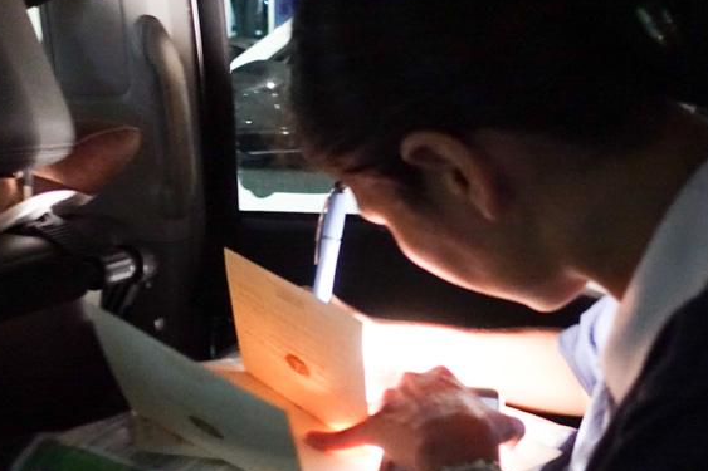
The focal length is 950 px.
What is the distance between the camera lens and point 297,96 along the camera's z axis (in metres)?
0.72

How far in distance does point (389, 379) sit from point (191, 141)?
1.87 ft

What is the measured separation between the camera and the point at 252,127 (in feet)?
5.09

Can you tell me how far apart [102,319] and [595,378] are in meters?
0.50

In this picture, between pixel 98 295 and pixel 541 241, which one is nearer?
pixel 541 241

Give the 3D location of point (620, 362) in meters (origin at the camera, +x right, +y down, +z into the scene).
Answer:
(0.20, 0.09, 0.72)

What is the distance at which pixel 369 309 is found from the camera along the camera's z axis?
4.73 feet

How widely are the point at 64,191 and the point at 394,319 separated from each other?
53cm

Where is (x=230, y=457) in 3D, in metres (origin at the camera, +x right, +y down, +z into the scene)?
(-0.11, 0.20, 0.86)

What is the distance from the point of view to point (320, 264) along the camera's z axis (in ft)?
3.65

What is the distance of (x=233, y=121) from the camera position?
151cm

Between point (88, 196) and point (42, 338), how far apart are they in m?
0.24

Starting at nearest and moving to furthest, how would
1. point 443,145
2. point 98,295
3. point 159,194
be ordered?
point 443,145 < point 98,295 < point 159,194

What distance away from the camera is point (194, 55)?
1436 mm

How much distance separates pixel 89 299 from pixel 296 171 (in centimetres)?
49

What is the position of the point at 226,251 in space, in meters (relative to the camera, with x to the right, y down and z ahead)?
(-0.13, 0.02, 0.97)

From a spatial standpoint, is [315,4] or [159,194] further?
[159,194]

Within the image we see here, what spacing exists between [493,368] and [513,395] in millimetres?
40

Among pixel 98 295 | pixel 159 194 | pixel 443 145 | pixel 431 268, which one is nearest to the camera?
pixel 443 145

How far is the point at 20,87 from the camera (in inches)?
37.8

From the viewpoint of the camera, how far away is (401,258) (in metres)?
1.41

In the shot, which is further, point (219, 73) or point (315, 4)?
point (219, 73)

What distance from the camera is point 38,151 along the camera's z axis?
981mm
